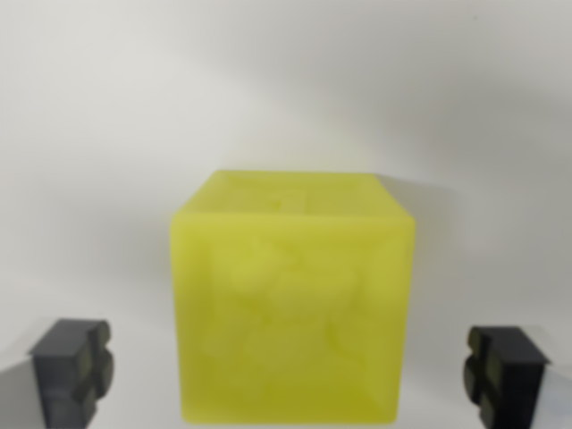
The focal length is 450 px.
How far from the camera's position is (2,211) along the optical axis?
154mm

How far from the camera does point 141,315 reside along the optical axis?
0.532ft

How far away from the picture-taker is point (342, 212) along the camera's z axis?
104 mm

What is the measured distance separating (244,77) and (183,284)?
2.77 inches

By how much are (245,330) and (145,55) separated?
0.090m

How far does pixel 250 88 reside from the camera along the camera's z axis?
0.467 feet

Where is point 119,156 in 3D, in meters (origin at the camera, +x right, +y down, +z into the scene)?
(-0.057, -0.019, 0.148)

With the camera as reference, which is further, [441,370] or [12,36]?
[441,370]

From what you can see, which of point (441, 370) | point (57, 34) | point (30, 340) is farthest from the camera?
point (441, 370)

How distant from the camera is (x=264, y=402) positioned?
11.0 centimetres

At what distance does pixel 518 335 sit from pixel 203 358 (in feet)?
0.240

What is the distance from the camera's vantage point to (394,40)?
138 mm

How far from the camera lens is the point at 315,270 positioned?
0.339 ft

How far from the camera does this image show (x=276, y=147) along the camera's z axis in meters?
0.147

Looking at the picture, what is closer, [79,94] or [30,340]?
[30,340]

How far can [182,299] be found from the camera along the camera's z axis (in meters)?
0.106

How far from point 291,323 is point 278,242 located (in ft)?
0.065

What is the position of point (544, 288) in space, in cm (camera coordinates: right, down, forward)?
(8.7, 2.5, 15.7)

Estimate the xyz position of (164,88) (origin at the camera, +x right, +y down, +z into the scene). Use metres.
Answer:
(-0.040, -0.040, 0.143)

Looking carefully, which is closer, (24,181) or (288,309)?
(288,309)

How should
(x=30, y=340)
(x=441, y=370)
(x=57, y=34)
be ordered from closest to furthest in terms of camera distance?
(x=30, y=340), (x=57, y=34), (x=441, y=370)
